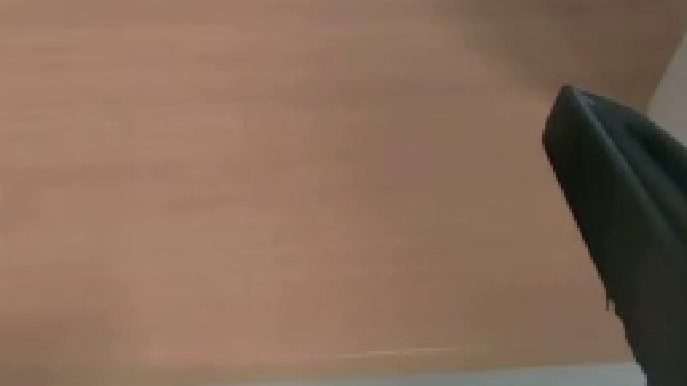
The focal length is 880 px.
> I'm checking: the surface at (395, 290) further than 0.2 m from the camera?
yes
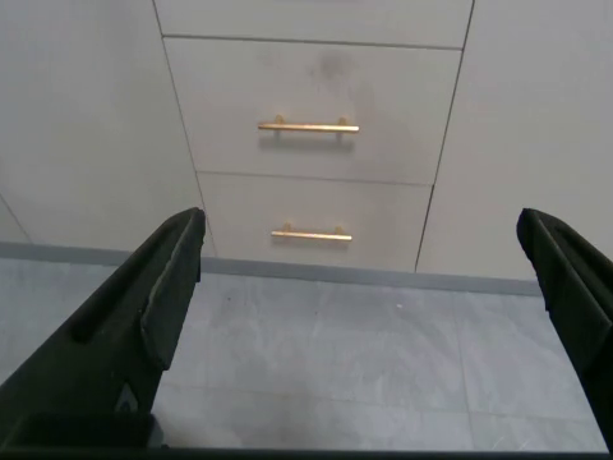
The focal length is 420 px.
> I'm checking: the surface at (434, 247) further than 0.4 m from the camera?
yes
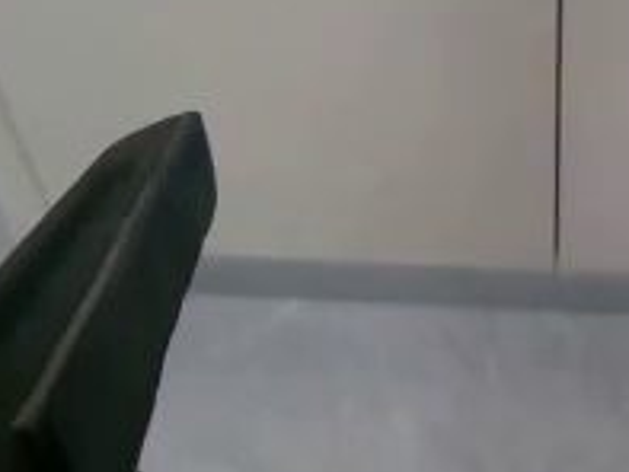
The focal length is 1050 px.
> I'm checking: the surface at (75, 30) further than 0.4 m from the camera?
yes
